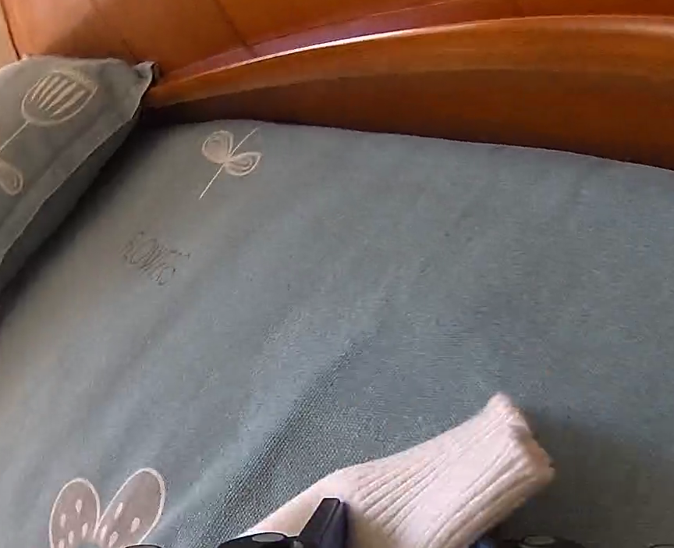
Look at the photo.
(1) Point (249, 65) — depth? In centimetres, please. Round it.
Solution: approx. 41 cm
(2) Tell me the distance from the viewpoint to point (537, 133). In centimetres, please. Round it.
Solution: approx. 25 cm
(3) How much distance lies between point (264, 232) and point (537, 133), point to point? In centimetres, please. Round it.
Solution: approx. 17 cm
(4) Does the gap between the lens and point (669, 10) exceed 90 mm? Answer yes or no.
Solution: yes
